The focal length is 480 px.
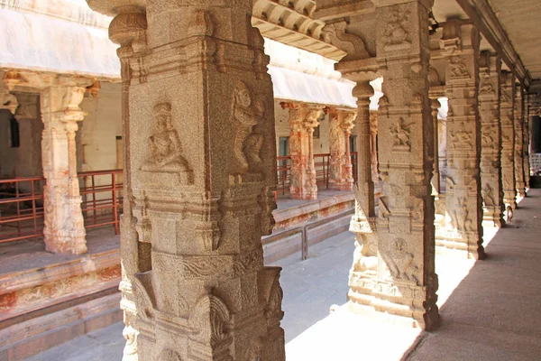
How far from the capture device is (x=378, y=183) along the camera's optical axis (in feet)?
60.8

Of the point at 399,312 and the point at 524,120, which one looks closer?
the point at 399,312

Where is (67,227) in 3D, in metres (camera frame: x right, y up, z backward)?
(-3.22, -0.75, -7.55)

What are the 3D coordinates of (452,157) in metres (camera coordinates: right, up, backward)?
(2.53, 0.32, -6.64)

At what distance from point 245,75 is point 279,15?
5.28 m

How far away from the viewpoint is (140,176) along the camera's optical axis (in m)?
2.38

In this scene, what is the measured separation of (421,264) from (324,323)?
1053 mm

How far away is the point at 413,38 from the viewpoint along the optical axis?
13.1 feet

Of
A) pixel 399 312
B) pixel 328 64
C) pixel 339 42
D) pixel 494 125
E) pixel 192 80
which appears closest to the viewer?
pixel 192 80

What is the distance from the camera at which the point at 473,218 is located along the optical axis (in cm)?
655

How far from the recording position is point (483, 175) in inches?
343

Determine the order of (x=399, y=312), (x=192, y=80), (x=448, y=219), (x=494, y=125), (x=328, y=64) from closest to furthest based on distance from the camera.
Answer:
(x=192, y=80) → (x=399, y=312) → (x=448, y=219) → (x=494, y=125) → (x=328, y=64)

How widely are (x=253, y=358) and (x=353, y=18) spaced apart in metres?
3.88

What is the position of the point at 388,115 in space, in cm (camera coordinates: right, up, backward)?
(102, 56, -414)

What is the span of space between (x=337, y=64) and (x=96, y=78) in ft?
13.6

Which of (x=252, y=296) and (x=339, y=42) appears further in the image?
(x=339, y=42)

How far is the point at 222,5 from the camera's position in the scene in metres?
2.19

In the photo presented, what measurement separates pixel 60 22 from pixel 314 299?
615 centimetres

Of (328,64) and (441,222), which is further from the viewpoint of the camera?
(328,64)

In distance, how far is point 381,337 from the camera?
13.4ft

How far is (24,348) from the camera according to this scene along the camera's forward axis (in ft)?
21.9

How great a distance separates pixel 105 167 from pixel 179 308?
10.3 metres

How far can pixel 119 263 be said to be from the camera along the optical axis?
8.01 meters
